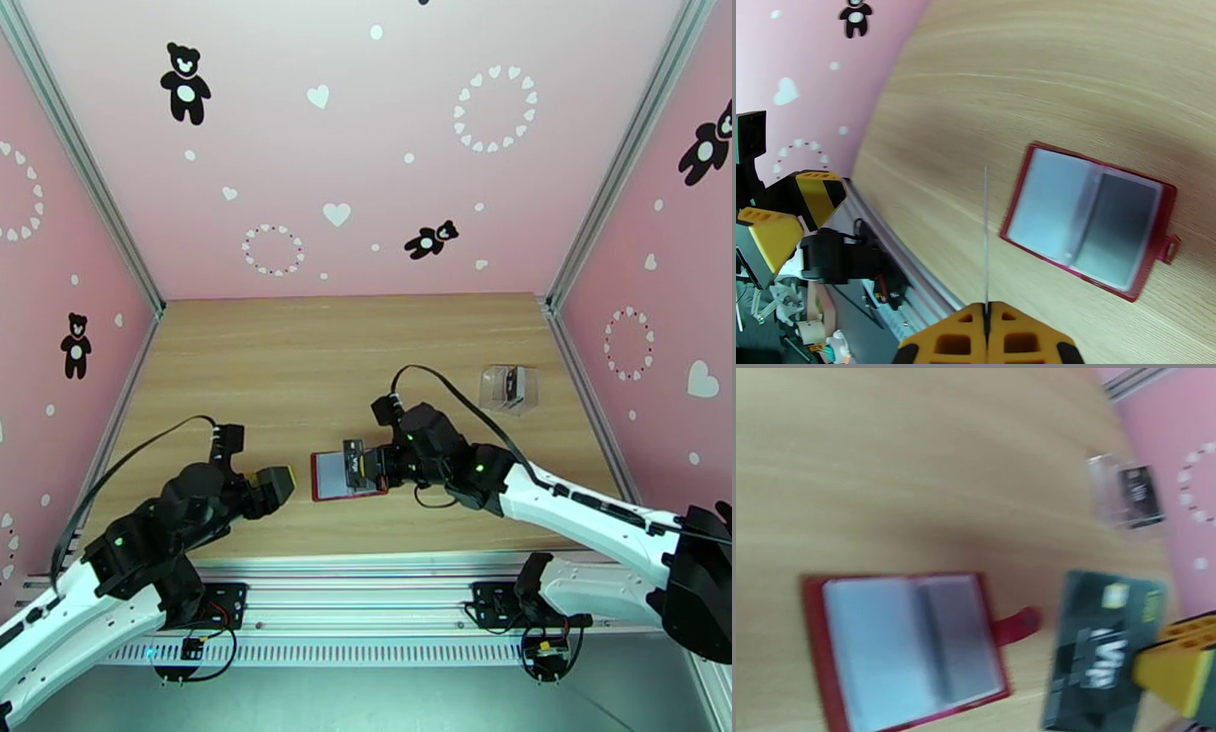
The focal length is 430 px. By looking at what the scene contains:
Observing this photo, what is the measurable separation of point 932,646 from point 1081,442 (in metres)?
0.435

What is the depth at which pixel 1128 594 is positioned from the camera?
7.87 inches

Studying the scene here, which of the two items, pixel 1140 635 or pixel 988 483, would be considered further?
pixel 988 483

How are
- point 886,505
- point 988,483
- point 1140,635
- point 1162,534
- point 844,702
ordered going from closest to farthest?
point 1140,635 → point 844,702 → point 886,505 → point 988,483 → point 1162,534

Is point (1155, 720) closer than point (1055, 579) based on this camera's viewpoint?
No

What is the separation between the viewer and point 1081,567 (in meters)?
0.484

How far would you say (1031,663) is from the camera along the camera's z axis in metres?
0.369

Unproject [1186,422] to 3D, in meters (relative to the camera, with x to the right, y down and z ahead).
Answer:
(0.432, -0.268, 0.774)

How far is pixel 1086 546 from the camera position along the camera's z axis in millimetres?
507

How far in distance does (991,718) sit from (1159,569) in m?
0.467

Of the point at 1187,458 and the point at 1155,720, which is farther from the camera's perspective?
the point at 1187,458

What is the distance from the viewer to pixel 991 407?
1.564ft

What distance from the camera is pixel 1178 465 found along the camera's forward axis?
78.5 cm

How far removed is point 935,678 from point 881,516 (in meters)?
0.123

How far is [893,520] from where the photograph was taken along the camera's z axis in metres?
0.320

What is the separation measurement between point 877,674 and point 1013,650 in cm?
13.9

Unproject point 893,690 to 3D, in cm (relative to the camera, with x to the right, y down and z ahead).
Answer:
(-5.2, 8.8, 25.8)

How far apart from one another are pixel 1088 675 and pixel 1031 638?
0.177 m

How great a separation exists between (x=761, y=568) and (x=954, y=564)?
15.6 centimetres

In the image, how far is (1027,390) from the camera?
55.9 cm

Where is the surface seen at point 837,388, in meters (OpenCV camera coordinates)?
(-0.113, -0.136, 0.327)

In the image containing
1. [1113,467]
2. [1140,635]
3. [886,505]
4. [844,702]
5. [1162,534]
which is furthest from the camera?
[1162,534]

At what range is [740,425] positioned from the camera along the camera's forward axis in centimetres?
25.5
